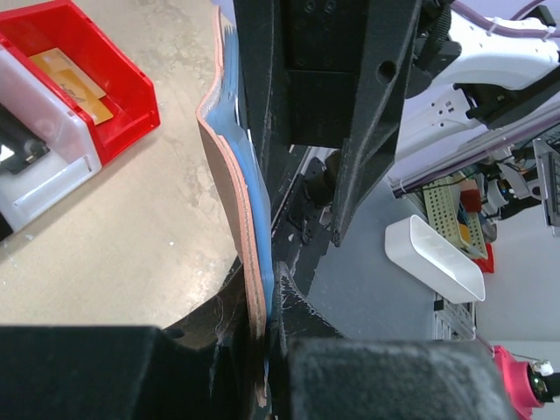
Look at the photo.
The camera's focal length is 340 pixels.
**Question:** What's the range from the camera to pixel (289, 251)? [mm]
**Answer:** That's 621 mm.

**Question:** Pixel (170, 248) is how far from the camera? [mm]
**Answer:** Around 479 mm.

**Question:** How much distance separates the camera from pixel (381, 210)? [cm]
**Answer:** Depth: 89.2 cm.

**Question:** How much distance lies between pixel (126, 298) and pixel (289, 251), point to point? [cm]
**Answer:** Around 29.0 cm, point to point.

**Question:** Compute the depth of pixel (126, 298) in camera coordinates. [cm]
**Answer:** I'd say 41.7 cm.

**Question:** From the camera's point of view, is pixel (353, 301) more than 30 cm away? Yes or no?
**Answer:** Yes.

